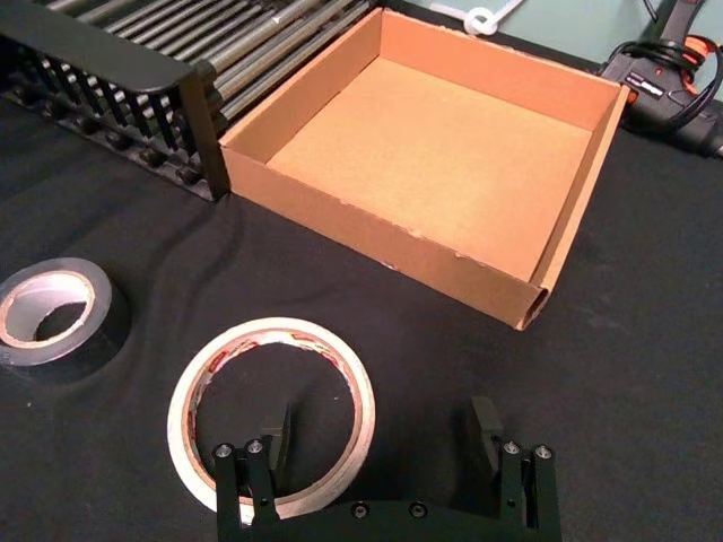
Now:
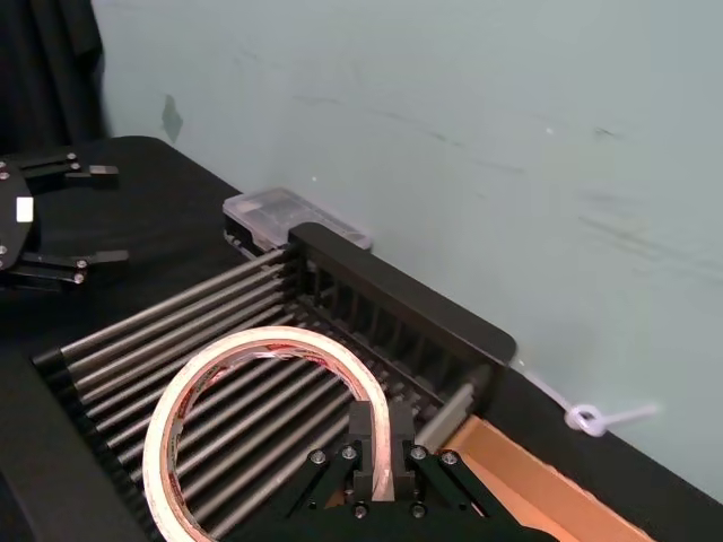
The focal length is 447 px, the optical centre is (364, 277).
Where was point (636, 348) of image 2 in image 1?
out of view
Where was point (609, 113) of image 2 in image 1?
out of view
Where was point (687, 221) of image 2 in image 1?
out of view
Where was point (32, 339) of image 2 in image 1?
out of view
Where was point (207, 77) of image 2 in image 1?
out of view
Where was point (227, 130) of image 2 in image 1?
out of view
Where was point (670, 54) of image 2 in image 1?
out of view
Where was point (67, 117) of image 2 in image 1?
out of view
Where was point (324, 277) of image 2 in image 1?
out of view
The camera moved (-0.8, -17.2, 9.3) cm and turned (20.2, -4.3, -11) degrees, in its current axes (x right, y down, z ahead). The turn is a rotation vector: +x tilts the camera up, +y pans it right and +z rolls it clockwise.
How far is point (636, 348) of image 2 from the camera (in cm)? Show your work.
Same point in image 1: out of view, so can't triangulate
Depth by eye ≈ 32.3 cm
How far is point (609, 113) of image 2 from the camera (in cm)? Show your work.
Same point in image 1: out of view, so can't triangulate
Depth by eye ≈ 28.4 cm
